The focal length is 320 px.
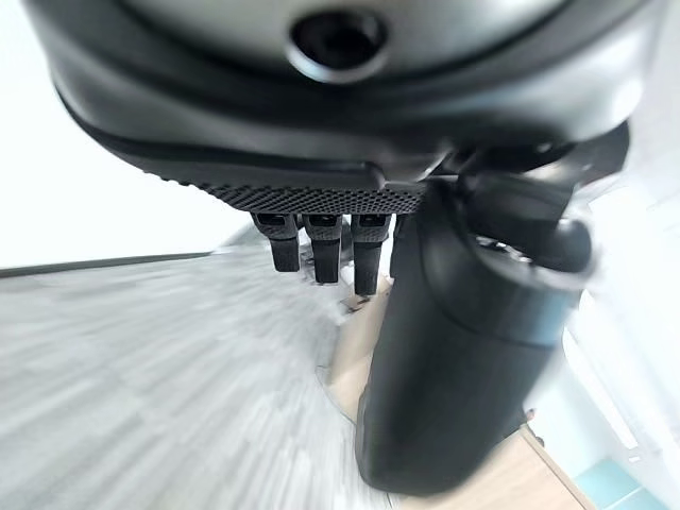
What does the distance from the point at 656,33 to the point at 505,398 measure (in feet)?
0.196

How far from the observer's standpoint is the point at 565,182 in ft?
0.184

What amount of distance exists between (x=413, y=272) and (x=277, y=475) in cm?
124.2

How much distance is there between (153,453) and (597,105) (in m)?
1.022

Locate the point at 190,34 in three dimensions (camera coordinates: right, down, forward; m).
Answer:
(-0.021, -0.030, 0.041)

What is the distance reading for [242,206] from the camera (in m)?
0.088

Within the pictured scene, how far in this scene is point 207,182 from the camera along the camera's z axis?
2.67 inches

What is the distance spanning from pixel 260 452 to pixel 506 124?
49.05 inches

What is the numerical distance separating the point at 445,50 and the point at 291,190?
44 mm

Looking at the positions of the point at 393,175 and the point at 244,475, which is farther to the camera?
the point at 244,475

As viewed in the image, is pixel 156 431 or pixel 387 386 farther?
pixel 156 431

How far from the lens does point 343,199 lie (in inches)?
3.16

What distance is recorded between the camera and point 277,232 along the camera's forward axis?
0.446 feet

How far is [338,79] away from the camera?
4.6cm

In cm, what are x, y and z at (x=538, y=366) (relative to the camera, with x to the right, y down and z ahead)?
(3.3, 1.8, 5.8)

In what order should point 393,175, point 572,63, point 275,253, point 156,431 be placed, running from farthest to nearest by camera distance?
1. point 156,431
2. point 275,253
3. point 393,175
4. point 572,63

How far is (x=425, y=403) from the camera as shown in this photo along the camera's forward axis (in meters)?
0.066

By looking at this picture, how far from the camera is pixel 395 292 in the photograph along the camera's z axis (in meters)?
0.069

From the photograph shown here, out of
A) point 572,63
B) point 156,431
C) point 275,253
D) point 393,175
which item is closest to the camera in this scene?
point 572,63

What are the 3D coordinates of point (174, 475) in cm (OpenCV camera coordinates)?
(-44.2, 50.9, 78.8)

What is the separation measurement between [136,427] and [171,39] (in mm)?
1002

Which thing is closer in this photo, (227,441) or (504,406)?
(504,406)

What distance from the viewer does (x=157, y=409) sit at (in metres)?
0.865
